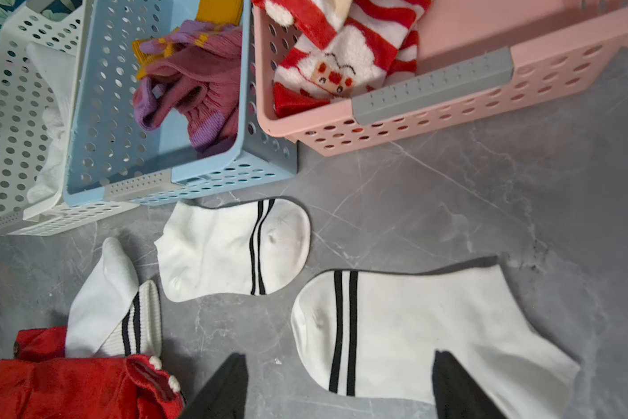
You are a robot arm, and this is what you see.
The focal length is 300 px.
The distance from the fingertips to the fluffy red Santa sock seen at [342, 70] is 7.3in.
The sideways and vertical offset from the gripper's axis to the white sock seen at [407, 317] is 2.1in right and 3.0in down.
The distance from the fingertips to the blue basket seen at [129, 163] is 12.9in.
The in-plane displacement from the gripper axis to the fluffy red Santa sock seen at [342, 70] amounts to 0.3in right and 2.7in up.
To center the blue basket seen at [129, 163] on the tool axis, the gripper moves 8.7in left and 1.0in down.
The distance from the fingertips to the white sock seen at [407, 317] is 5.2in.
